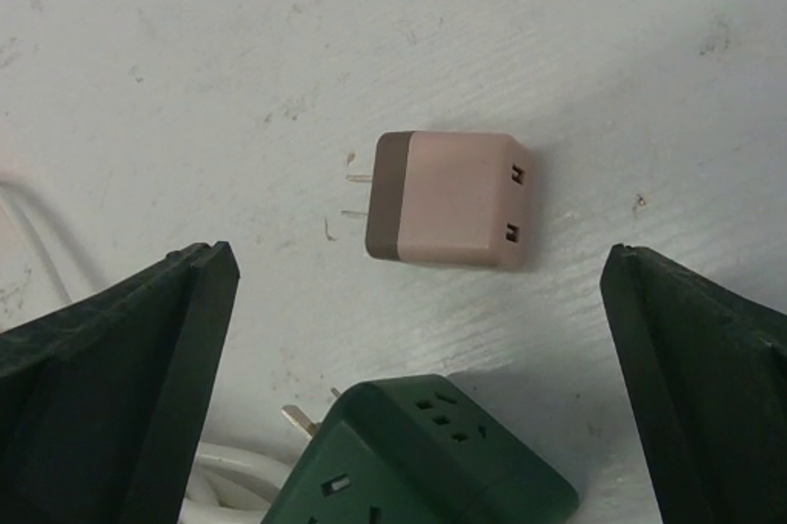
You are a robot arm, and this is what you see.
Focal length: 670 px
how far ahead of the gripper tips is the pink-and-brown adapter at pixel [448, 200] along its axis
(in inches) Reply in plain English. The remaining forward travel before the fingers are even with the pink-and-brown adapter at pixel [448, 200] is 1.6 inches.
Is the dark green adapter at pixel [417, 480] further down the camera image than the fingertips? Yes.
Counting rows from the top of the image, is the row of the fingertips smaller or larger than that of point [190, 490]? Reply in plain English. The row number is smaller for the fingertips.
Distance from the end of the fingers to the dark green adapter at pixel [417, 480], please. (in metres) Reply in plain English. The distance from the fingertips to the dark green adapter at pixel [417, 480] is 0.052 metres.
